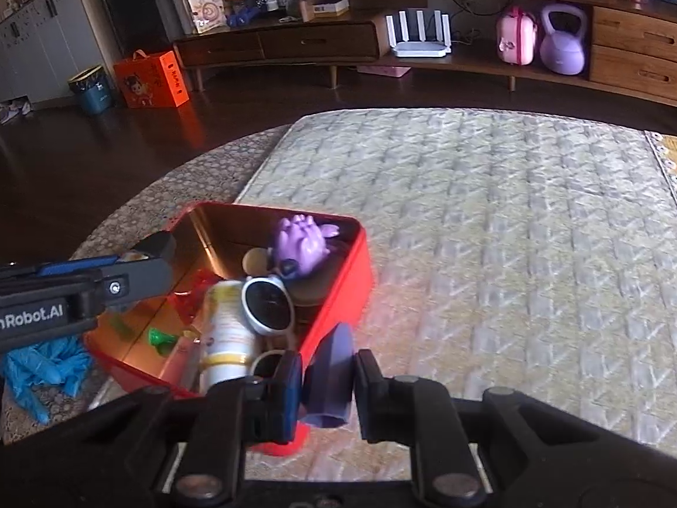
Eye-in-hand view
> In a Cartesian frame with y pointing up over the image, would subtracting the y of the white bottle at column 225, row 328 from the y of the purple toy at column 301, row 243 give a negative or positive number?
positive
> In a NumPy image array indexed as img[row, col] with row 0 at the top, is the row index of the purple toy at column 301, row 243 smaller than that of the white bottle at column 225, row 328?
yes
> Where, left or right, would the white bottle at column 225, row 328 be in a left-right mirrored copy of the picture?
right
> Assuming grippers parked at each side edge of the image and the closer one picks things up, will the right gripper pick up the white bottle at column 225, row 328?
no
